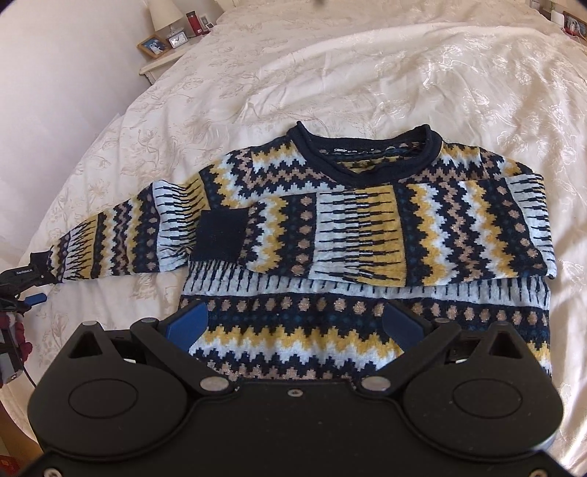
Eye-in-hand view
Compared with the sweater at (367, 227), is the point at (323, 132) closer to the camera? no
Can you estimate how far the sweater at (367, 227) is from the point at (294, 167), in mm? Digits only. 122
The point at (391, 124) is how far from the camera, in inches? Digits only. 13.2
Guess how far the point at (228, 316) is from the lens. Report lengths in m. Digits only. 0.259
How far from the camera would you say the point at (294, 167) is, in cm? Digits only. 32.9
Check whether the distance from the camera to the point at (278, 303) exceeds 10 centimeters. yes
